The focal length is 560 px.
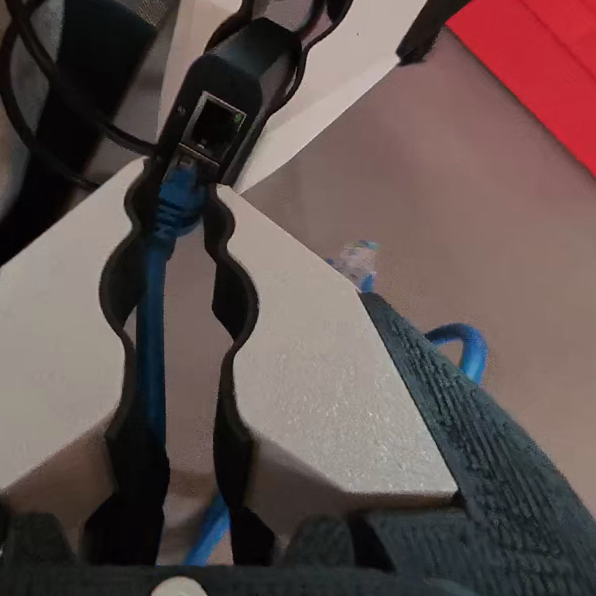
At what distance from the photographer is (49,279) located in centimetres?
9.0

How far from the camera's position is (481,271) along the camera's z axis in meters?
0.384

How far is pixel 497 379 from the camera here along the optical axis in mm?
375

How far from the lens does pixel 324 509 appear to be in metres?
0.070

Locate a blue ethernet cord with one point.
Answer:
(156,340)

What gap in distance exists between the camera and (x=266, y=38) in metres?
0.153

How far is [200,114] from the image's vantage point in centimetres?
14.0

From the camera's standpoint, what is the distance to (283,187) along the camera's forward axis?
0.306m
